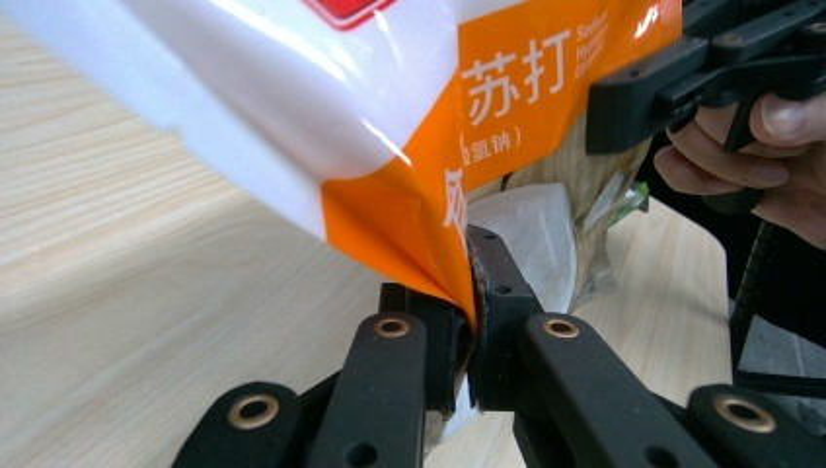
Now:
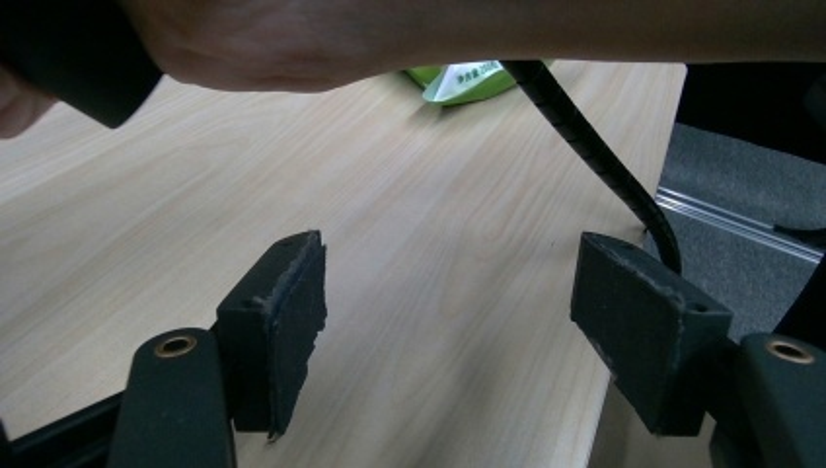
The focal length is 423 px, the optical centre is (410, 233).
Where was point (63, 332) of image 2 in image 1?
out of view
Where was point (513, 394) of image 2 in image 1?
out of view
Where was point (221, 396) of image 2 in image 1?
on the gripper
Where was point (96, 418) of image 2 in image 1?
on the gripper
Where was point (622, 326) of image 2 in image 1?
on the gripper
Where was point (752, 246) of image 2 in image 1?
hidden
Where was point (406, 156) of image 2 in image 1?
hidden
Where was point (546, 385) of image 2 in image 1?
out of view
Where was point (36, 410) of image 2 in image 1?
out of view
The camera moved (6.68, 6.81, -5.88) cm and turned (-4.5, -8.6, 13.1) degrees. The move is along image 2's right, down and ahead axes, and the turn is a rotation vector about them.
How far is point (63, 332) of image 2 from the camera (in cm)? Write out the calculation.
Match in image 1: out of view, so can't triangulate
Estimated depth ≈ 16.9 cm
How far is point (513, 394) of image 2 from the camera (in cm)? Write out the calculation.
Match in image 1: out of view, so can't triangulate
Estimated depth ≈ 16.2 cm
